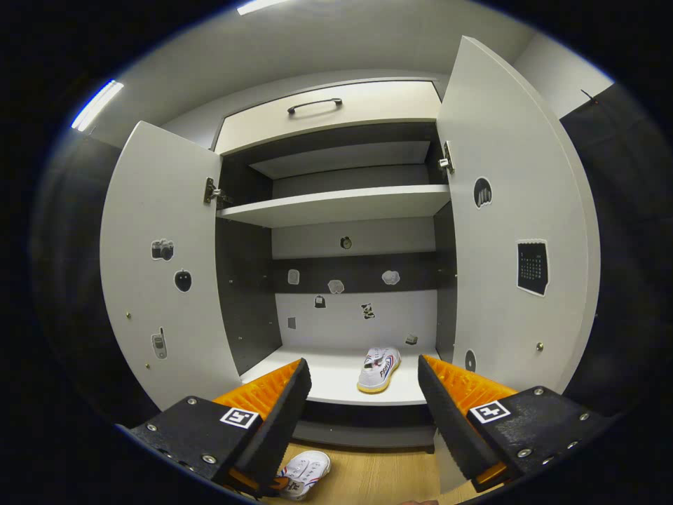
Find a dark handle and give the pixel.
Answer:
(314, 105)

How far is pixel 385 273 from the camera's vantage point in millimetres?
521

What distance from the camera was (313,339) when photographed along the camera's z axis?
544 millimetres

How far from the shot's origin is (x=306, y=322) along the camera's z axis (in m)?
0.55

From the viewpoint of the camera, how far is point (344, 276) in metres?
0.54

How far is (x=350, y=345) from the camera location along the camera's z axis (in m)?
0.52

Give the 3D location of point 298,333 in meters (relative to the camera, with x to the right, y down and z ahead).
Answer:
(-0.105, 0.241, 0.550)

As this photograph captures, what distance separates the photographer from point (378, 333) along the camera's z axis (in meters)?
0.52

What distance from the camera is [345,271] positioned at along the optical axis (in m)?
0.54

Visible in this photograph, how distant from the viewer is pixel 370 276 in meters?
0.53
